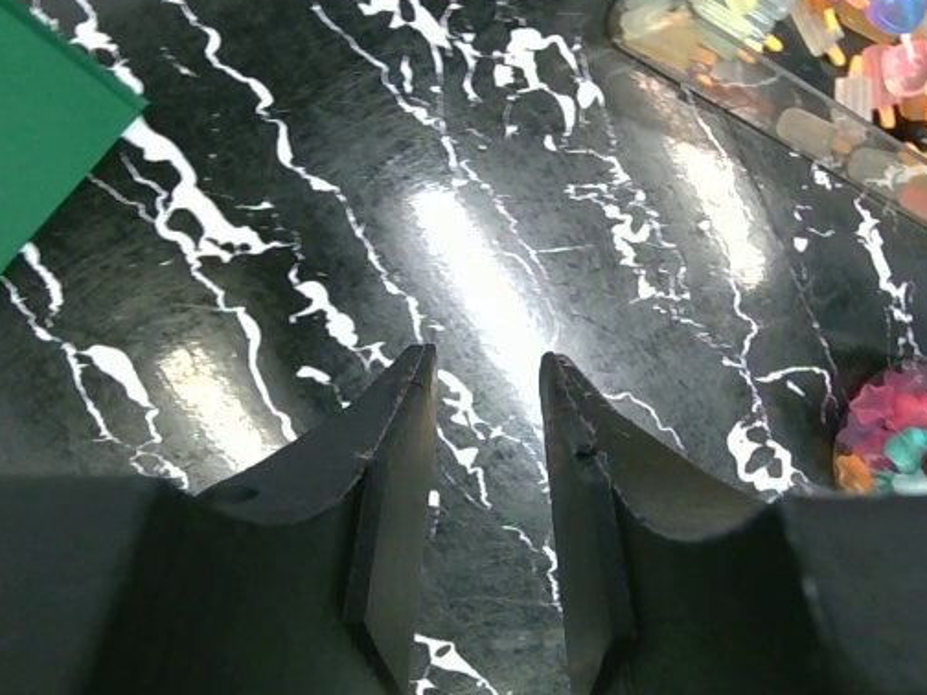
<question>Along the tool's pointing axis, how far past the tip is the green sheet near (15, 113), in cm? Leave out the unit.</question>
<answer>9.6</answer>
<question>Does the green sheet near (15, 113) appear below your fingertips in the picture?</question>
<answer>no</answer>
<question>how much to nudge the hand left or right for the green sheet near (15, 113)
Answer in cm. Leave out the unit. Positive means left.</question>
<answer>+14.7</answer>
